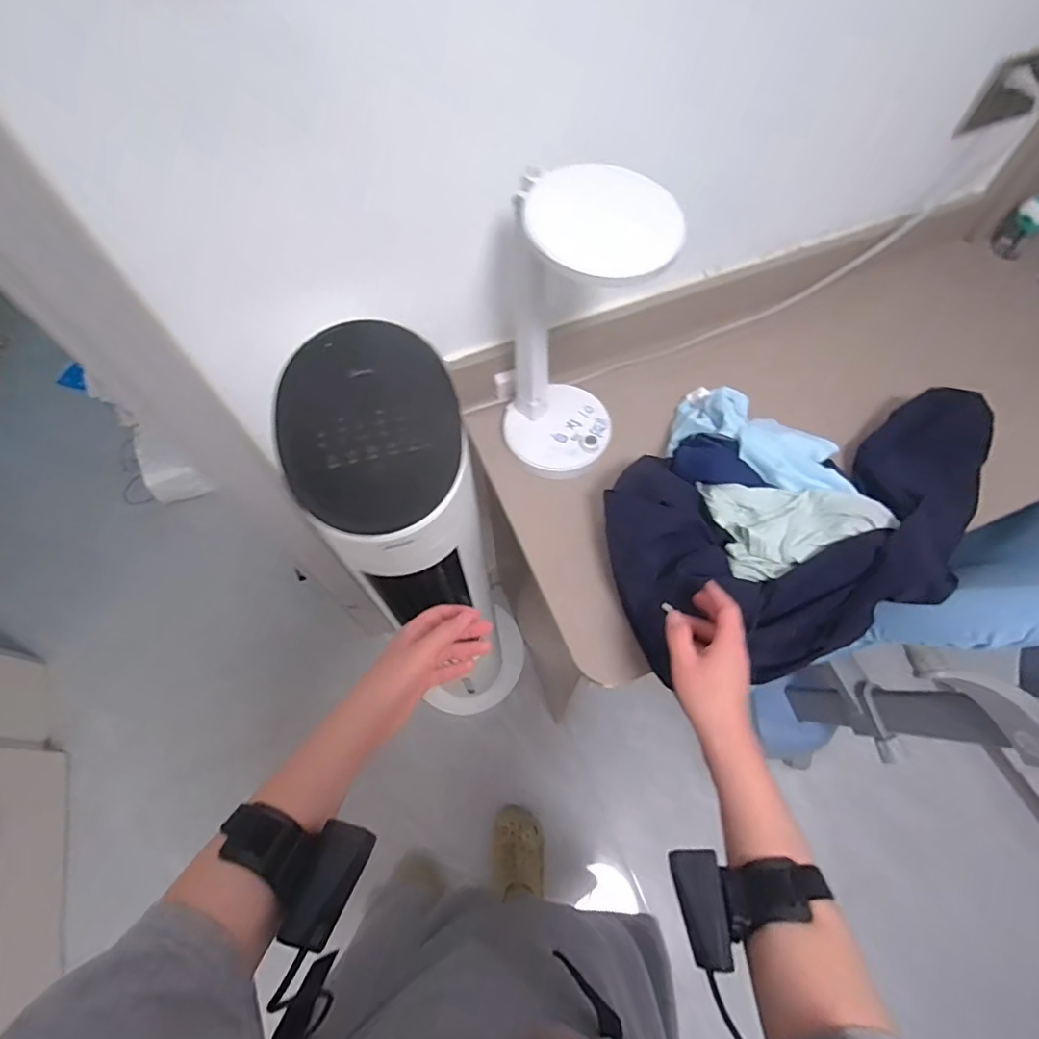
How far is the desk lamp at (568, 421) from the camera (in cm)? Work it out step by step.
Edges: (600, 163), (580, 471)
True size ≈ 34.6 cm
Size in pixels = √((600 - 580)² + (471 - 163)²) = 309 px
Focal length ≈ 530 px
Depth = focal length × true size / size in pixels = 530 × 34.6 / 309 = 59.3 cm
